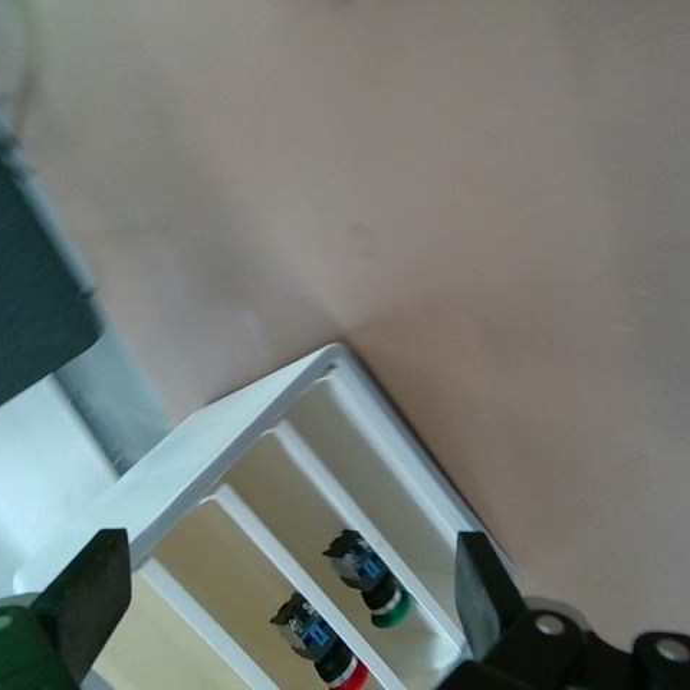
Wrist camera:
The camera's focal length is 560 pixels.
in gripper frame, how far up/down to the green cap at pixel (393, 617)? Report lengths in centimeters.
17.8 centimeters down.
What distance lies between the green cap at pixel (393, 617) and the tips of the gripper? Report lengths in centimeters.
Approximately 32.9 centimeters.
